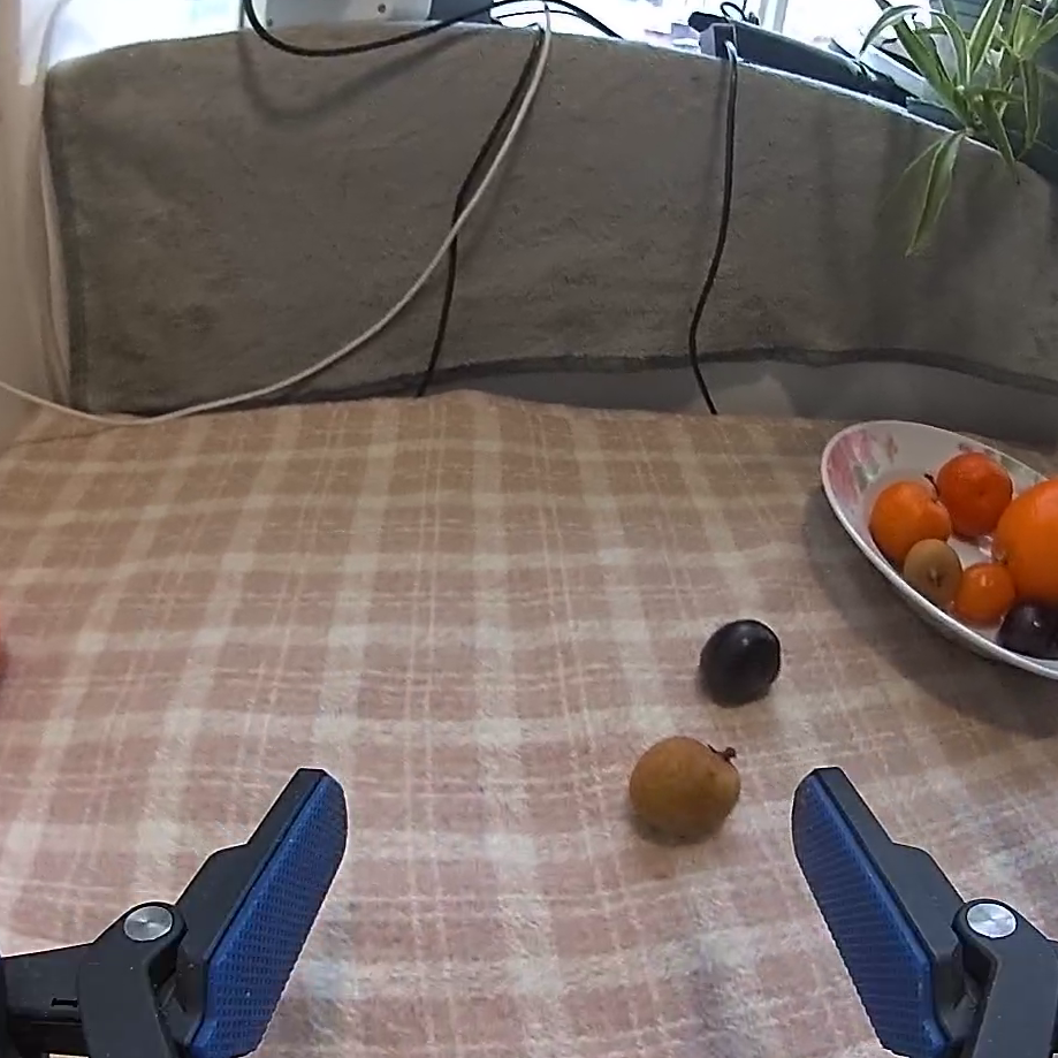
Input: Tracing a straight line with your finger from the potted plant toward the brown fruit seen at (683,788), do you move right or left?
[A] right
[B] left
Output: B
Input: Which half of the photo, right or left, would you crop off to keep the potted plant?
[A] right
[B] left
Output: B
